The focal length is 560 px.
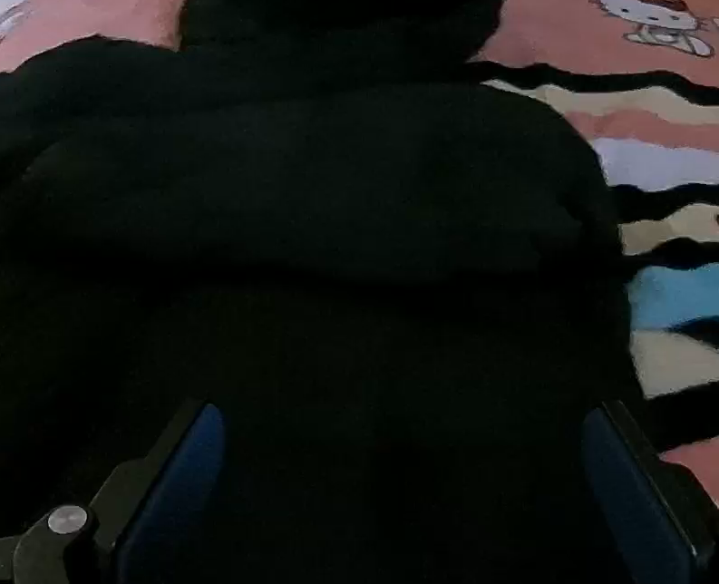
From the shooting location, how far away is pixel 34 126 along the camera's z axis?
0.381 meters

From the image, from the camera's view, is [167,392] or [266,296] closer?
[167,392]

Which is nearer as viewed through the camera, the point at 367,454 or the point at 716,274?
the point at 367,454

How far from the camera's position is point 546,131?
31.0 cm

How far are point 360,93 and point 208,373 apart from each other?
0.679ft

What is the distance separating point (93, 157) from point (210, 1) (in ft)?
0.713

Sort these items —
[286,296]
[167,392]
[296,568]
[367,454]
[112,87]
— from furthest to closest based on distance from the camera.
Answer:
[112,87]
[286,296]
[167,392]
[367,454]
[296,568]

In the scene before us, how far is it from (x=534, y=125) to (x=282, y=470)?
0.240 m

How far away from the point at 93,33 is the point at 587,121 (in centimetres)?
58.9

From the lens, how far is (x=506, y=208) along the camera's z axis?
0.274 meters

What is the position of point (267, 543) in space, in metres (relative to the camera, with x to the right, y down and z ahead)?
(-0.033, 0.088, 0.180)

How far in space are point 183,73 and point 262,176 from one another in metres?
0.196

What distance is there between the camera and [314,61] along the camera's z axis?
424 millimetres

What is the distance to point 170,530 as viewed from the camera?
8.7 centimetres

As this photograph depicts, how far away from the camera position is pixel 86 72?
0.407 meters

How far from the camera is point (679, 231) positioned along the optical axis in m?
0.329

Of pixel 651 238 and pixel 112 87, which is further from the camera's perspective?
pixel 112 87

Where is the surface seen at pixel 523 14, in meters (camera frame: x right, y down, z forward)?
(0.188, -0.322, 0.573)

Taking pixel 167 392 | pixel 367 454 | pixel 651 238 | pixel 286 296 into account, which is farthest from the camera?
pixel 651 238

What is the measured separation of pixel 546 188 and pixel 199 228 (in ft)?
0.605

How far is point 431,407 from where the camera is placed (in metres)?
0.221

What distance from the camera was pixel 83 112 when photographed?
0.391 metres

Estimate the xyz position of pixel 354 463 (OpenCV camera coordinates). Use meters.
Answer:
(-0.003, 0.064, 0.203)
